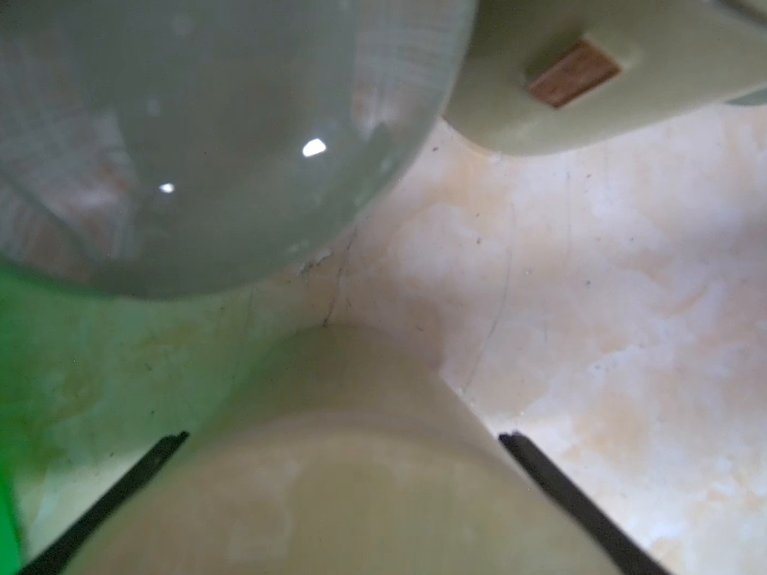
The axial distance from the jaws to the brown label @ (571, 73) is 1.5 cm.
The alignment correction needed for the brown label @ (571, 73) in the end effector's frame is 4.5 cm right and 8.4 cm up.
